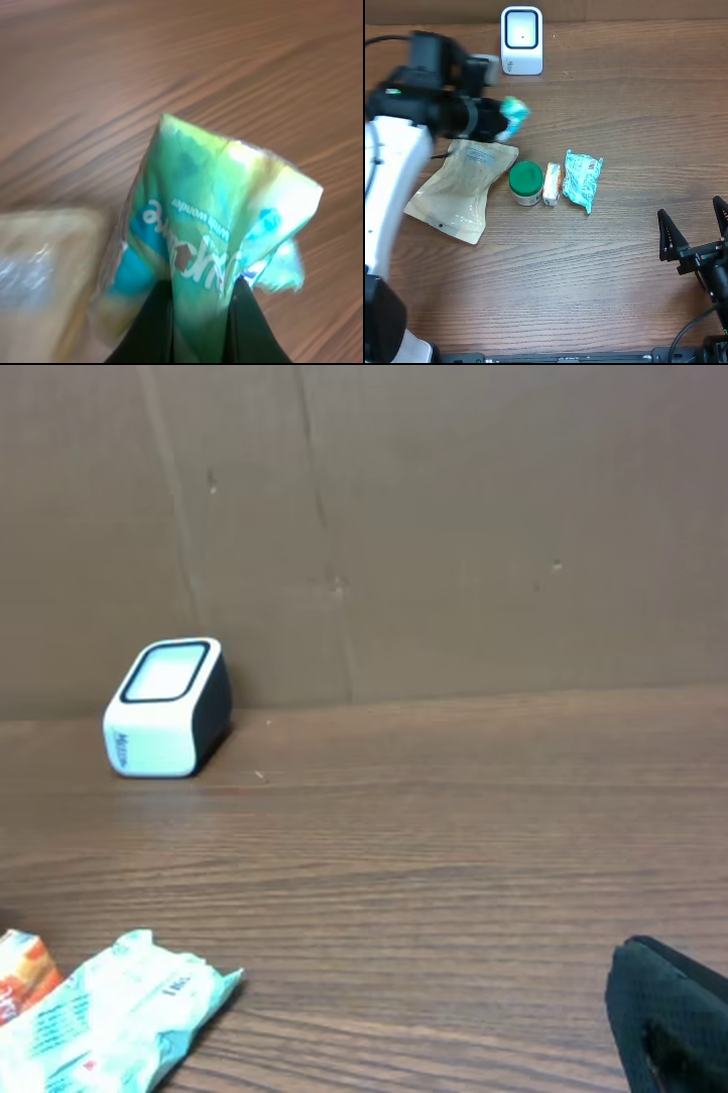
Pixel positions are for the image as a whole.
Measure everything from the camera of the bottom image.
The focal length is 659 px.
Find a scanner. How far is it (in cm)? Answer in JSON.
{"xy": [168, 703], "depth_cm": 57.0}
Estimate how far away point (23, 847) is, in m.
0.518
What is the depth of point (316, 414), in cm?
55.8
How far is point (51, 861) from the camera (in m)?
0.491
